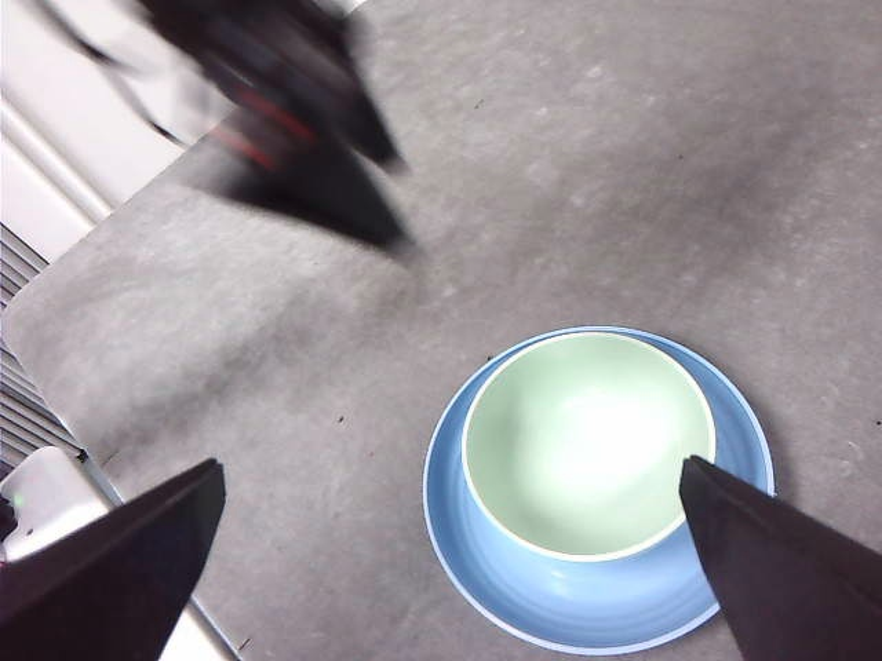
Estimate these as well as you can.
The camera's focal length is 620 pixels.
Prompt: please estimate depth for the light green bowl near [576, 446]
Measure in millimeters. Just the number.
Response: 390

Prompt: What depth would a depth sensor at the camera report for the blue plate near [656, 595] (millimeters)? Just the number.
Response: 332

